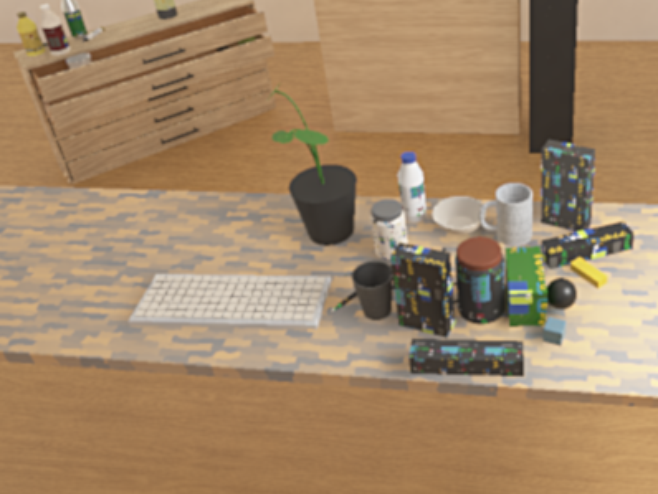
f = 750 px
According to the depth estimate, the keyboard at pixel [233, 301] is 147 cm from the camera.
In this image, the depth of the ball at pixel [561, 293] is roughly 130 cm.
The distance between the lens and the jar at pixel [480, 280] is 127 cm.
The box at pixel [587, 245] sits 140 cm from the camera.
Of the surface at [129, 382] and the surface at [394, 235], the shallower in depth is the surface at [394, 235].
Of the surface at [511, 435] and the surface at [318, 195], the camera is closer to the surface at [318, 195].
